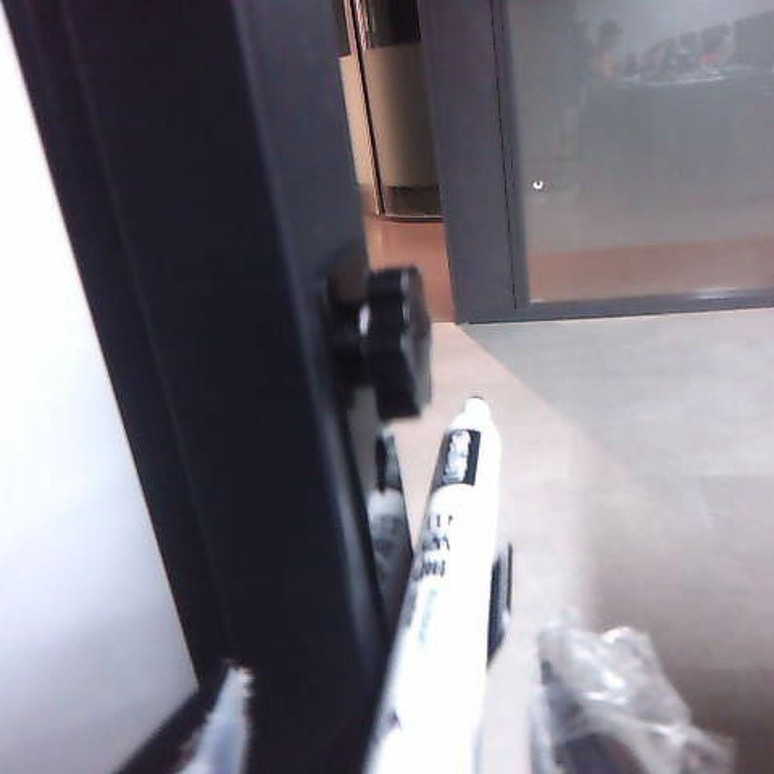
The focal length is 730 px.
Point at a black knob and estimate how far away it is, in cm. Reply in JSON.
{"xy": [397, 326], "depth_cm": 10.1}
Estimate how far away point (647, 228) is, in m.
2.801
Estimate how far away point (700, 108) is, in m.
2.620
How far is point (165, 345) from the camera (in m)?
0.097
